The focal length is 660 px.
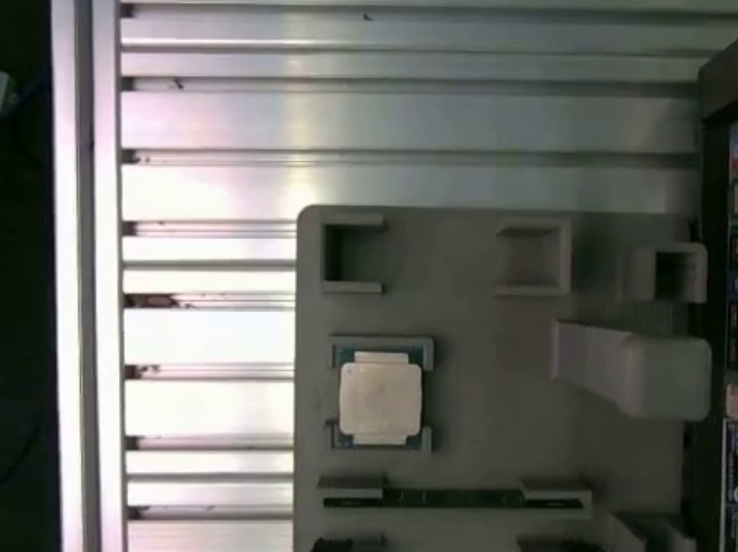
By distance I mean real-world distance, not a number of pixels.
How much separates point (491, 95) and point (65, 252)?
249 mm

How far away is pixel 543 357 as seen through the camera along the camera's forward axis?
1.162 ft

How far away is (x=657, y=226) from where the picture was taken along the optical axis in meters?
0.354

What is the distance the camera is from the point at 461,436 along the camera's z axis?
13.99 inches

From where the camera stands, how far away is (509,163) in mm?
364

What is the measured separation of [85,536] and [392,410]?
0.614 feet

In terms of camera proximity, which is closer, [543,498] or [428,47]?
[543,498]

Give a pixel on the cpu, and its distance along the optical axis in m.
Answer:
(382, 398), 0.343 m

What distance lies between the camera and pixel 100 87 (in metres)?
0.372

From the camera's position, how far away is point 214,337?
1.208 feet

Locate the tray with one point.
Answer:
(468,324)

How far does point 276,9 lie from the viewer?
370 mm

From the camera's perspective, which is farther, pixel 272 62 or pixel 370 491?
pixel 272 62

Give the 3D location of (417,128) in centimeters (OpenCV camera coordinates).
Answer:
(2.7, -8.1, 36.5)

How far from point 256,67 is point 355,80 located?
5.5cm

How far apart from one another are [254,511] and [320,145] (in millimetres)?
207

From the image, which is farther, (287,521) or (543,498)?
(287,521)

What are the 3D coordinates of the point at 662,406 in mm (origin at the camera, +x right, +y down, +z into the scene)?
(101, 45, 216)

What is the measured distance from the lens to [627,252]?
0.341 meters
